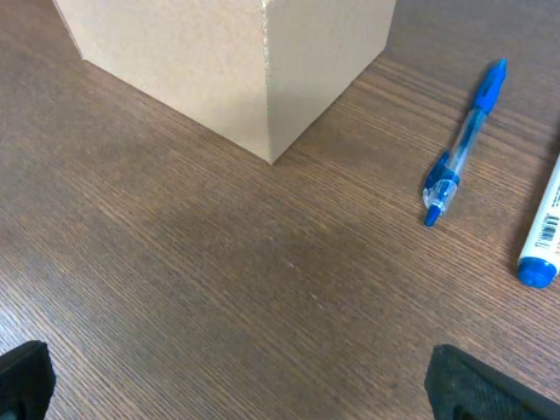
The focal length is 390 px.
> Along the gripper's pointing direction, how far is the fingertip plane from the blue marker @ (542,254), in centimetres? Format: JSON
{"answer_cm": 8.4}
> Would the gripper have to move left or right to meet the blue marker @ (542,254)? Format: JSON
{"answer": "right"}
